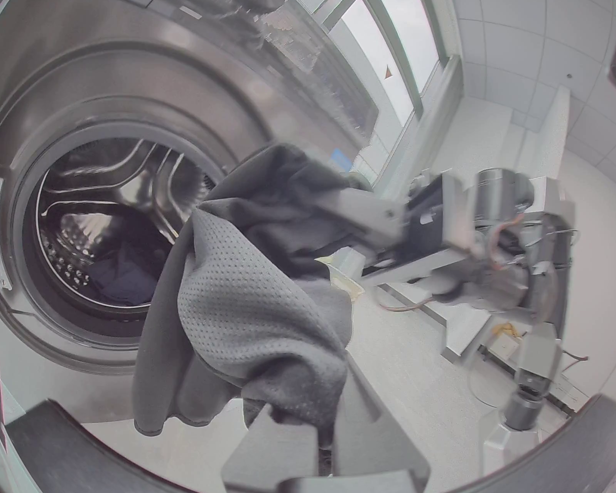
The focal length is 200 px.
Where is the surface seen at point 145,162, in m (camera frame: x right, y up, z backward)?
(-0.351, 0.177, -0.344)

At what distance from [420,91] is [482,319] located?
2.326 m

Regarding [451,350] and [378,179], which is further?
[378,179]

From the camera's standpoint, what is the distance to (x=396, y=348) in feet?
3.923

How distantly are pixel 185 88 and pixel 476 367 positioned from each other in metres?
2.562

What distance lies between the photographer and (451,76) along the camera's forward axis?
139.9 centimetres

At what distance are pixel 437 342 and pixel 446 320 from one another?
0.681 m

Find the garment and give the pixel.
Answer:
(250, 317)

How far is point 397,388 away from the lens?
32.64 inches

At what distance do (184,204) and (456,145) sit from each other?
278.7 cm

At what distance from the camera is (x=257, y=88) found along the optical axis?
0.181m

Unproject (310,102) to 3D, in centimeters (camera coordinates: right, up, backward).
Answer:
(0.1, 18.6, -22.5)

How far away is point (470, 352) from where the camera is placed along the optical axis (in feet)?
4.158

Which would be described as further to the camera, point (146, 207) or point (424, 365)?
point (424, 365)

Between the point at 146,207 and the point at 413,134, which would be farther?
the point at 413,134

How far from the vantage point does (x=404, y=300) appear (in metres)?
2.016

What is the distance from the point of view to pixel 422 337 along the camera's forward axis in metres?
1.538

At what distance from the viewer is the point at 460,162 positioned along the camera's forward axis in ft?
6.158
